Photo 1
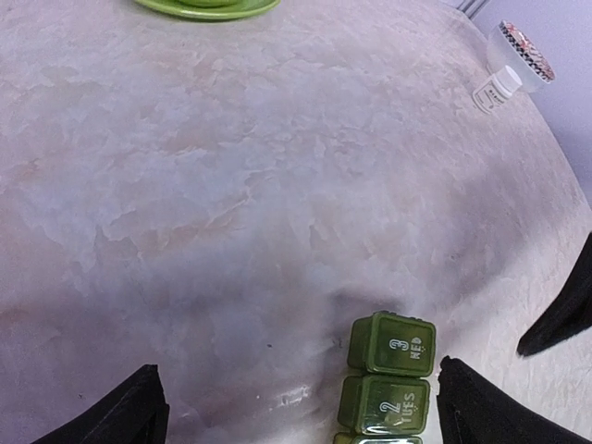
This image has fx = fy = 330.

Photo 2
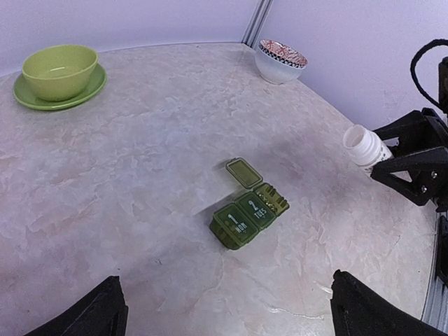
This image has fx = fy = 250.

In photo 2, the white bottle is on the right.
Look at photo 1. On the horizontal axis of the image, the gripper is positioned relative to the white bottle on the left.
